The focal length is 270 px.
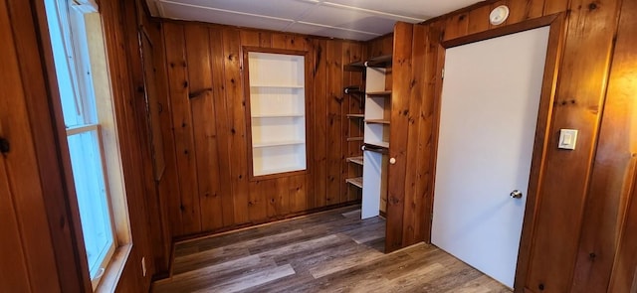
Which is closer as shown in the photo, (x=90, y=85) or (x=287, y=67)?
(x=90, y=85)

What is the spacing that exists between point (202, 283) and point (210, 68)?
6.44 ft

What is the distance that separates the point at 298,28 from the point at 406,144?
1.62m

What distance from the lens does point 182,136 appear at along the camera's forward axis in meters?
2.69

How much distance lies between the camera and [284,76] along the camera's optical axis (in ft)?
10.7

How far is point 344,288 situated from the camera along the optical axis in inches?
83.0

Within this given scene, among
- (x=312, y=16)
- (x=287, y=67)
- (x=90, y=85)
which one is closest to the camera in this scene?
(x=90, y=85)

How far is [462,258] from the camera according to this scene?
244cm

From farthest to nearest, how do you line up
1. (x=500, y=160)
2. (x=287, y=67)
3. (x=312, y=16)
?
(x=287, y=67)
(x=312, y=16)
(x=500, y=160)

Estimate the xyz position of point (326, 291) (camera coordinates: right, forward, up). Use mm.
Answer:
(65, 2074, -1112)

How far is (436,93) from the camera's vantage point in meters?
2.47

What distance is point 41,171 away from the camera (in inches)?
27.6

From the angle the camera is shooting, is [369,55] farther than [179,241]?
Yes

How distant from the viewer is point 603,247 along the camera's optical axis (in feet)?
5.12

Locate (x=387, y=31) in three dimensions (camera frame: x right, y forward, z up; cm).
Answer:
(75, 296, 126)

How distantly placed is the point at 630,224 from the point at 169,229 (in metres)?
3.37

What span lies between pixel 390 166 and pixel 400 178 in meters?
0.16

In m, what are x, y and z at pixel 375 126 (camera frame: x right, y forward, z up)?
(0.69, 3.26, 0.24)

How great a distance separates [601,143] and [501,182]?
25.4 inches

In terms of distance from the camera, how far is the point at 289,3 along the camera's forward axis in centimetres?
212

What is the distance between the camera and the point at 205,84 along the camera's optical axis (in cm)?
271

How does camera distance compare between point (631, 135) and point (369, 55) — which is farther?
point (369, 55)

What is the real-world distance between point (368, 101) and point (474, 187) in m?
1.42
